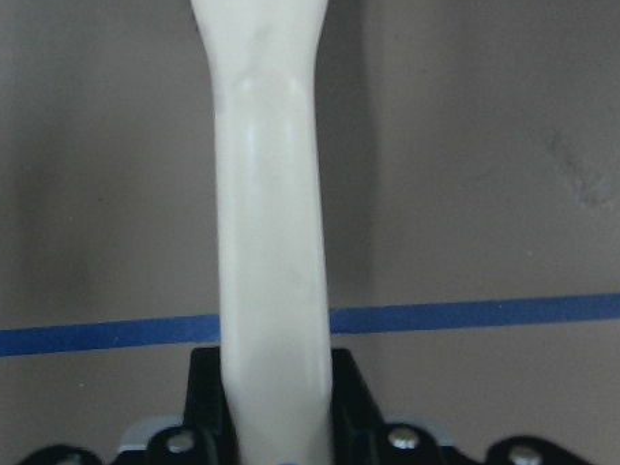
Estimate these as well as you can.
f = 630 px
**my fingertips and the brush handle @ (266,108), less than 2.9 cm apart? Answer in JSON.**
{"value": false}

